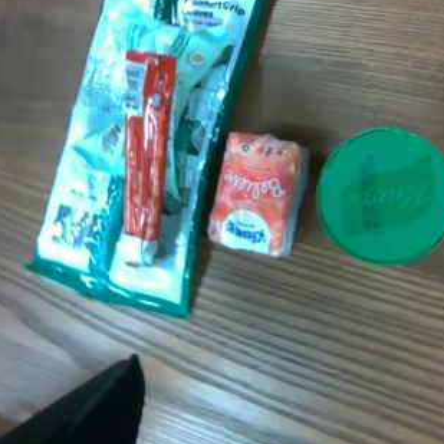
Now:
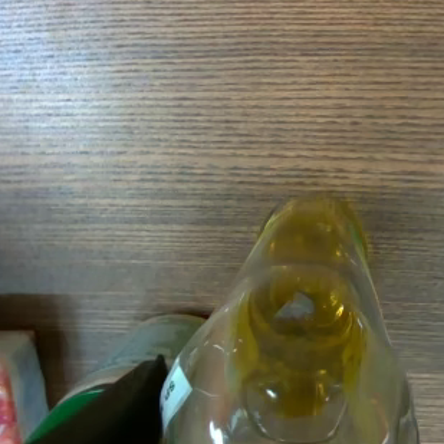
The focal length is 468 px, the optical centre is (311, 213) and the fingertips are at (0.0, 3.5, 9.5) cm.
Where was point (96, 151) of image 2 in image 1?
[391, 44]
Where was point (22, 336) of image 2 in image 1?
[306, 149]
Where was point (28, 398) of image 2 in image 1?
[298, 186]
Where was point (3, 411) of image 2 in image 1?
[289, 181]
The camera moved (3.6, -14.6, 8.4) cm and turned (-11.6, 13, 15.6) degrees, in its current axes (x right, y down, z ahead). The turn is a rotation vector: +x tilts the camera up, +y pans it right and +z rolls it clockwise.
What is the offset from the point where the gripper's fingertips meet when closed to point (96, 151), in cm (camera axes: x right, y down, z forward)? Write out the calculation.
Same point in image 1: (391, 44)
Lens distortion: small
With the camera's turn undone = (391, 44) rotated by (11.6, -13, -15.6) degrees = (221, -74)
Disparity in y = -74 - 151 = -225 px
Pixels from centre = -74 - 213 = -287 px
Depth = (focal length * move down - pixels from centre * move ahead) / disparity = (468 * (-14.6) - (-287) * 8.4) / (-225) = (-6832.8 - (-2410.8)) / (-225) = -4422 / (-225) = 19.7 cm
Right of the camera = (x - centre x) * depth / focal length = (96 - 311) * 19.7 / 468 = -9.1 cm
Down from the camera = (y - centre y) * depth / focal length = (151 - 213) * 19.7 / 468 = -2.6 cm
From the fingertips = (right, down, depth) - fingertips = (-9.1, -2.6, 19.7) - (0.0, 3.5, 9.5) = (-9.1, -6.1, 10.2) cm
Between the fingers? no
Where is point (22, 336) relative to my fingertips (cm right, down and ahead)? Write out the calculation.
Same point in image 1: (306, 149)
Lens distortion: small
With the camera's turn undone = (306, 149) rotated by (11.6, -13, -15.6) degrees = (163, 64)
Disparity in y = 64 - 336 = -272 px
Pixels from centre = 64 - 213 = -149 px
Depth = (focal length * move down - pixels from centre * move ahead) / disparity = (468 * (-14.6) - (-149) * 8.4) / (-272) = (-6832.8 - (-1251.6)) / (-272) = -5581.2 / (-272) = 20.5 cm
Right of the camera ~ -12.8 cm
Down from the camera ~ 5.5 cm
From the fingertips = (right, down, depth) - fingertips = (-12.8, 5.5, 20.5) - (0.0, 3.5, 9.5) = (-12.8, 2.0, 11.0) cm
Between the fingers? no
